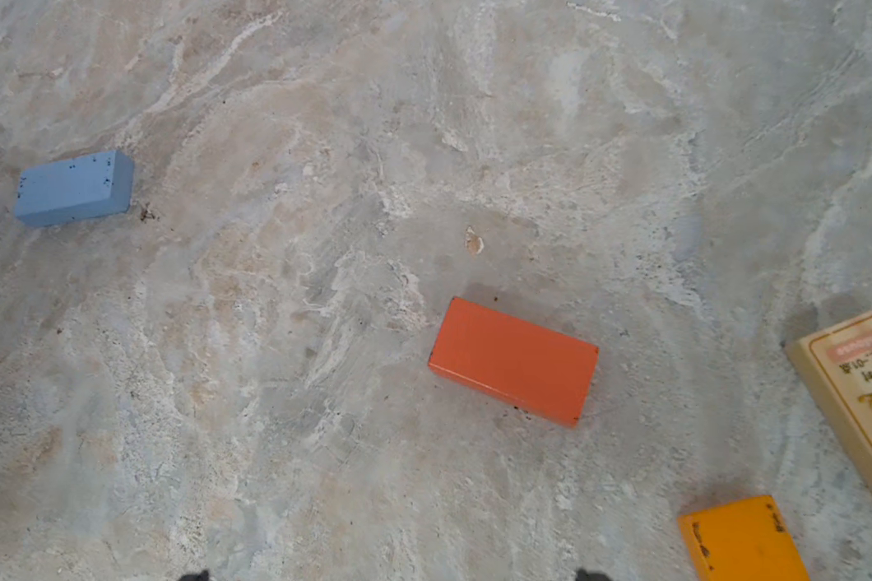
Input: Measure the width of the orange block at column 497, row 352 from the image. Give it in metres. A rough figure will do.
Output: 0.03
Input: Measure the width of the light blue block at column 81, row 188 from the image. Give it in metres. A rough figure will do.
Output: 0.03
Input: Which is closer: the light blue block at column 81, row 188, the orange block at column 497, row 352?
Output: orange block
